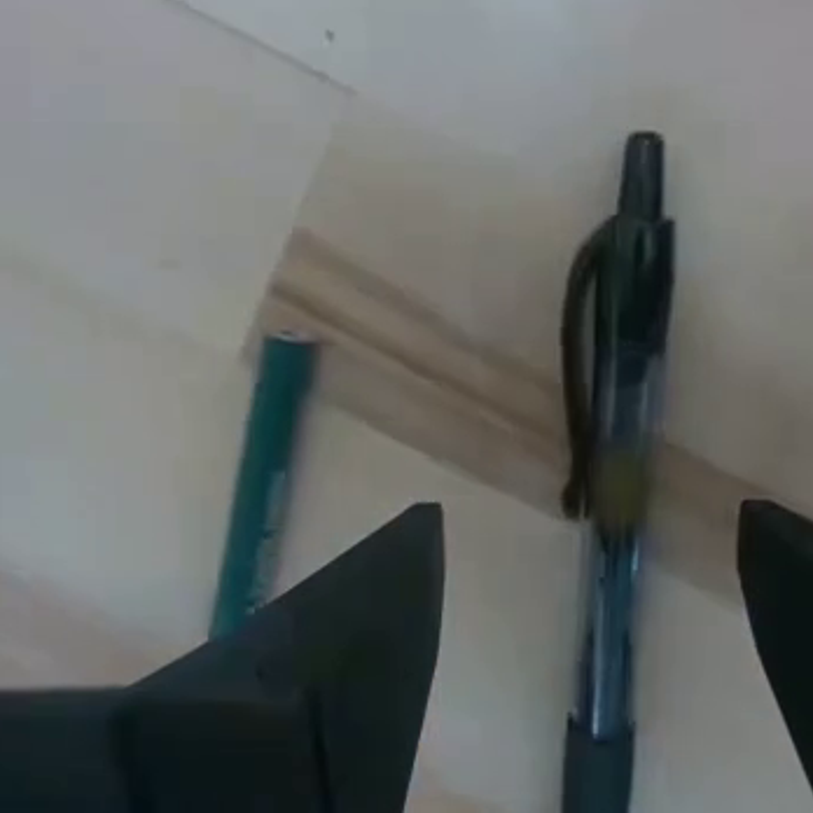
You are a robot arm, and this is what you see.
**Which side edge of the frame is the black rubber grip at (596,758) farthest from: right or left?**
left

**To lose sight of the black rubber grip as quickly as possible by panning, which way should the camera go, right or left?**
left

